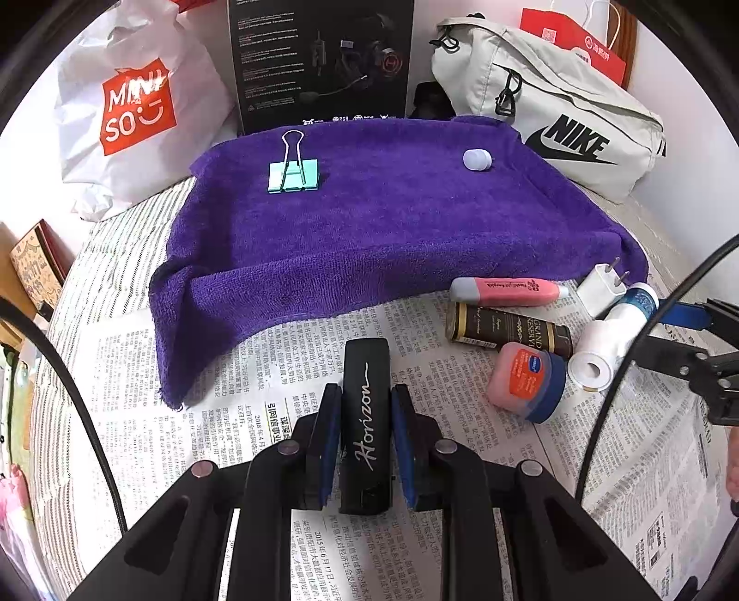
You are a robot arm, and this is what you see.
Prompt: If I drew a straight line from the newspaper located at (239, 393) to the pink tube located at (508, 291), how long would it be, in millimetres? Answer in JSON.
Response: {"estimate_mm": 156}

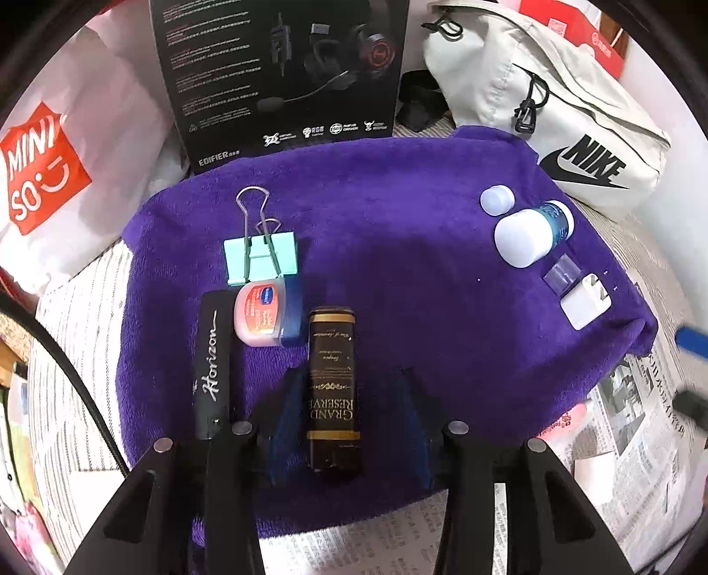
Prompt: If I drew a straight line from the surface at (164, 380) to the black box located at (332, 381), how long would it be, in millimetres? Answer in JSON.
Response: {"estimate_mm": 82}

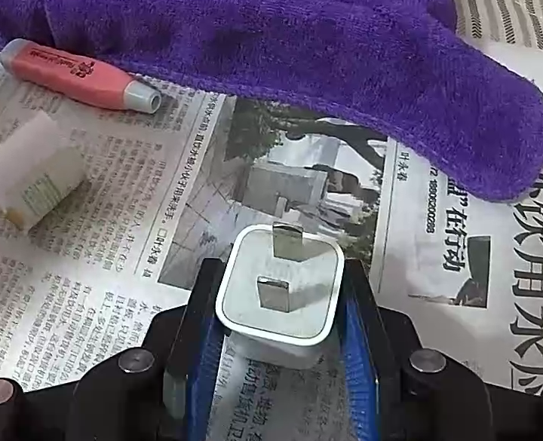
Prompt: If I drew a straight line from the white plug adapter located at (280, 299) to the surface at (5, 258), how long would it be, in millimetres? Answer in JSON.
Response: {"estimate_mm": 100}

